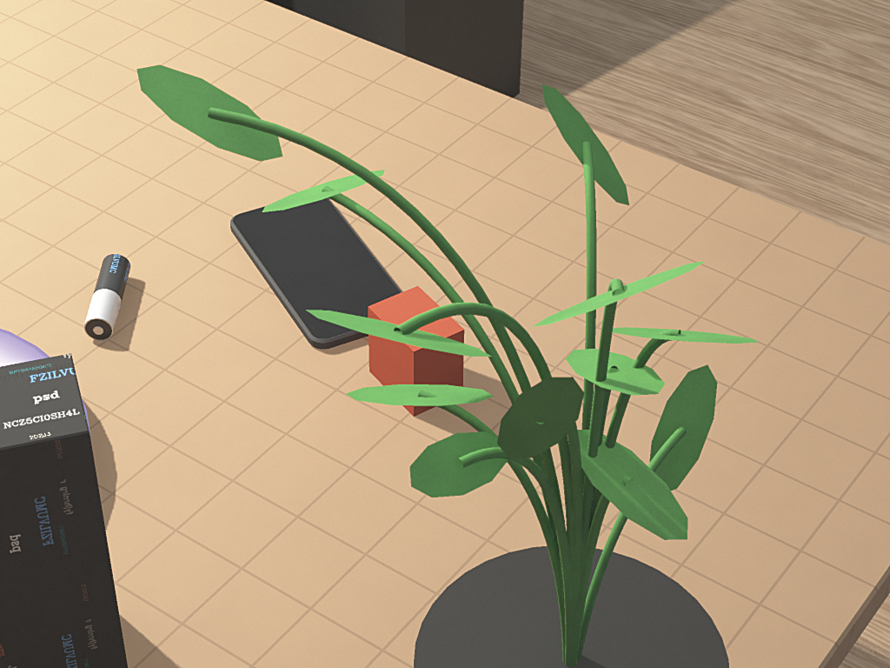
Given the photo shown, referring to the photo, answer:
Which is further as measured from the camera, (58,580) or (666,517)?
(58,580)

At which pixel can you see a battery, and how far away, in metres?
(107, 297), 1.101 metres

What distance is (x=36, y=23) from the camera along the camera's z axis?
1387mm

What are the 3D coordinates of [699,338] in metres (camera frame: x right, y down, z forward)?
(0.089, 0.002, 0.615)

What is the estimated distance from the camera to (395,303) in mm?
1048

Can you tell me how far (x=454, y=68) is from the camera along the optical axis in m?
2.571

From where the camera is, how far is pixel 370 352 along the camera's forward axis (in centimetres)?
106.7

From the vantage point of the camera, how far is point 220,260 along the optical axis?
1.160 metres

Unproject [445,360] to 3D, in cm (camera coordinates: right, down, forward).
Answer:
(0.0, 1.6, 103.6)

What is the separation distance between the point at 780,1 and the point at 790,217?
1.896 m

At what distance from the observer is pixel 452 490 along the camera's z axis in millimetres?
614

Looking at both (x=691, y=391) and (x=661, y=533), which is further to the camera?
(x=691, y=391)

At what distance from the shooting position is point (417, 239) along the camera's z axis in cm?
118.0

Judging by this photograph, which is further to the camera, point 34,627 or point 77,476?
point 34,627

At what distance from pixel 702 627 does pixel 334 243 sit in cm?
47.2

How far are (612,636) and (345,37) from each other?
724mm

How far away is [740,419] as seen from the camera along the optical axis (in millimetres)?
1050

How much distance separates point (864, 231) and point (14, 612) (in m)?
1.881
